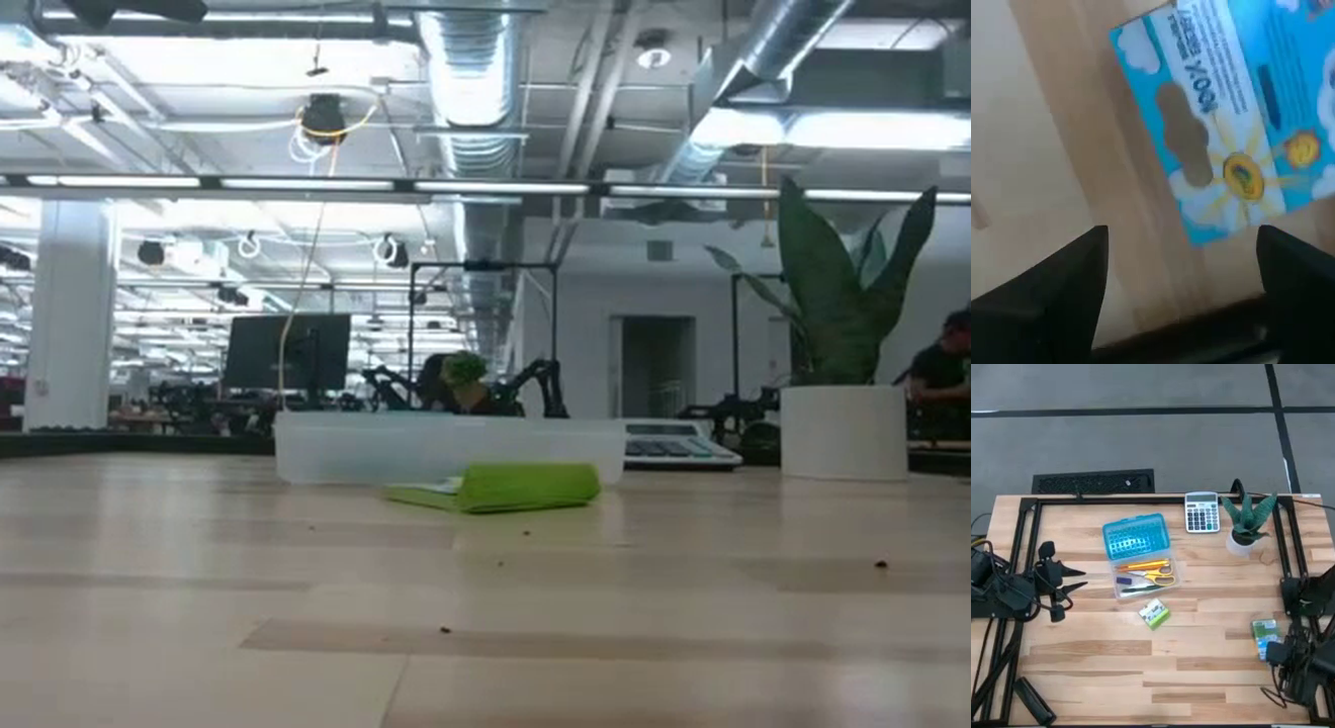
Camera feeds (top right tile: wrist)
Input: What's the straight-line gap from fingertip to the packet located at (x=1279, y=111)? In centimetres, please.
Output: It's 5.2 centimetres.
